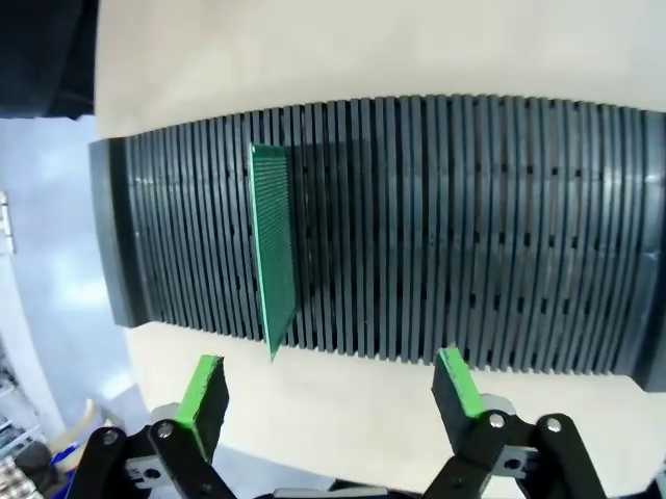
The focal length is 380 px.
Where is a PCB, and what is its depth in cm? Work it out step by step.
Position in the image: (273, 251)
Edges: (266, 146), (280, 345)
Size in pixels = sqrt((280 - 266)**2 + (345 - 146)**2) = 199 px
Actual size ~ 12.0 cm
Depth = focal length * actual size / size in pixels = 380 * 12.0 / 199 = 22.9 cm
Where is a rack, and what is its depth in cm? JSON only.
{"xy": [468, 230], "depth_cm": 21.9}
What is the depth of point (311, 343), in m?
0.280
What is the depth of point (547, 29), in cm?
18.7
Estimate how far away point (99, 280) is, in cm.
173.3
